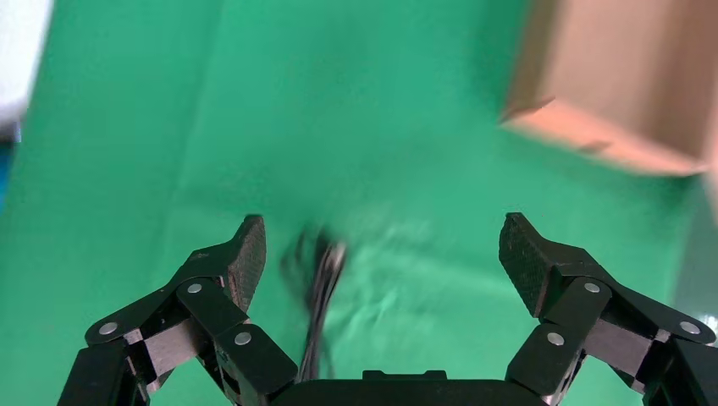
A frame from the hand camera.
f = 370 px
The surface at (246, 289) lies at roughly 12 cm from the camera.
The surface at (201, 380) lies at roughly 26 cm from the camera.
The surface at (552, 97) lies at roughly 26 cm from the camera.
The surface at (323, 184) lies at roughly 28 cm from the camera.
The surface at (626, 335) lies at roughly 9 cm from the camera.
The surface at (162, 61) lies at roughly 25 cm from the camera.
